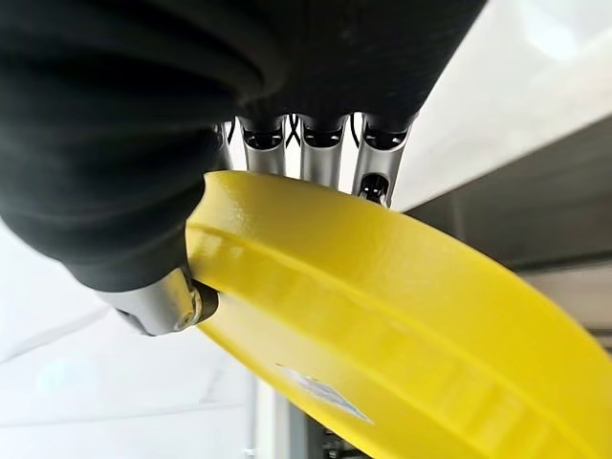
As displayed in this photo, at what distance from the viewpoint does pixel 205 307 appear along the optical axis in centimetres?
11.1

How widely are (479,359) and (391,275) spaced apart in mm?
26

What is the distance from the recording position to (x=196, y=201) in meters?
0.071

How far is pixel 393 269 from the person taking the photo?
3.01 inches

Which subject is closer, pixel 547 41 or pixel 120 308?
pixel 120 308

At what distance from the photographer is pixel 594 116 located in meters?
0.115

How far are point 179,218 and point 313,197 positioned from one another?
40 millimetres

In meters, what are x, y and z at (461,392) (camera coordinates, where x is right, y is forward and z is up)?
(0.040, 0.071, -0.034)

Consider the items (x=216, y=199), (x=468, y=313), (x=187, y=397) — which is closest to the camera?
(x=468, y=313)

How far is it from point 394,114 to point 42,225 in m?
0.088

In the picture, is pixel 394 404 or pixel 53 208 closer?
pixel 53 208

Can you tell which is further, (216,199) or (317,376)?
(317,376)

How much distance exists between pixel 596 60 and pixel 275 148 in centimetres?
12.4

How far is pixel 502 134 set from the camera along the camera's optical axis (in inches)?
5.75

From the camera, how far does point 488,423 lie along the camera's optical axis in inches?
2.85

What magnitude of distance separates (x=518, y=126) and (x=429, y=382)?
0.131m

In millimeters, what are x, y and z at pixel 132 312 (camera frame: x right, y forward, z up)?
(-45, 87, -19)

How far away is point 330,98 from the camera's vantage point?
0.258 feet

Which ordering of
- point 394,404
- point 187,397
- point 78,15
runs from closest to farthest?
1. point 78,15
2. point 394,404
3. point 187,397

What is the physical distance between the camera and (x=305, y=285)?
0.081 meters

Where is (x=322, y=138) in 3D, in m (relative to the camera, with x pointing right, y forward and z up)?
(0.012, 0.112, 0.040)

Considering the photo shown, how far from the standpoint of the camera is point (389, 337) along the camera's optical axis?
7.4 cm

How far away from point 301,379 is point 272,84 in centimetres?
16.0
